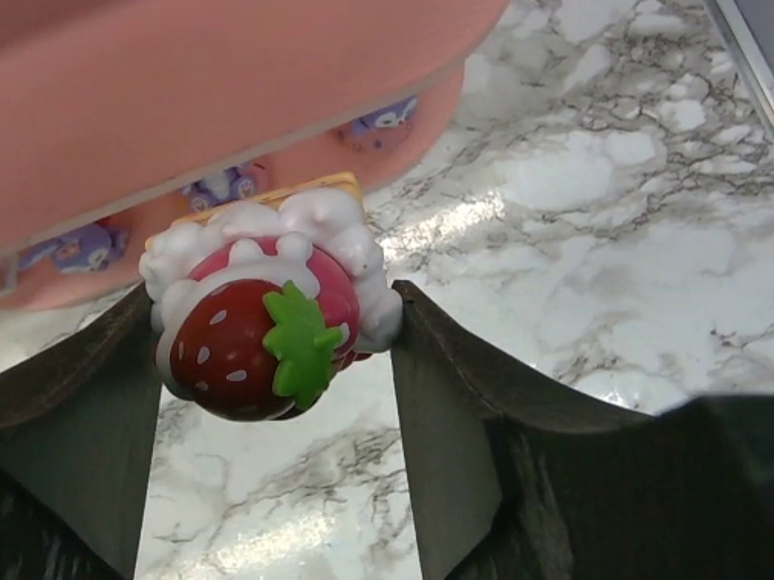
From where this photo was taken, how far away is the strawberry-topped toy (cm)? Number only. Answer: 9.8
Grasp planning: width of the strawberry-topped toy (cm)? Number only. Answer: 4.7
